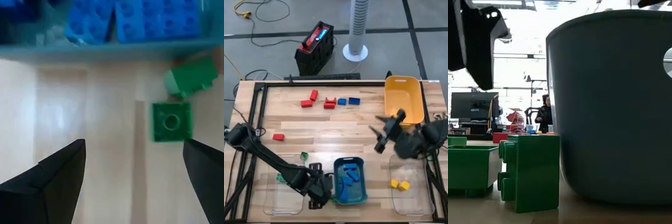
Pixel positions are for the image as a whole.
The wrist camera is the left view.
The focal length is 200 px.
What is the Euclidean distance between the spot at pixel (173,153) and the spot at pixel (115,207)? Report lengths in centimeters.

7.4 cm

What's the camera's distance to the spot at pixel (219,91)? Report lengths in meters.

0.183 m

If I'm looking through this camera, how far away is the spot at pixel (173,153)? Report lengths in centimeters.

18.4 cm

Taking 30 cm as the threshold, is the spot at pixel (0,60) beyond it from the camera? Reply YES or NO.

NO

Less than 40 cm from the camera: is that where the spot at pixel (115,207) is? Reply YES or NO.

YES

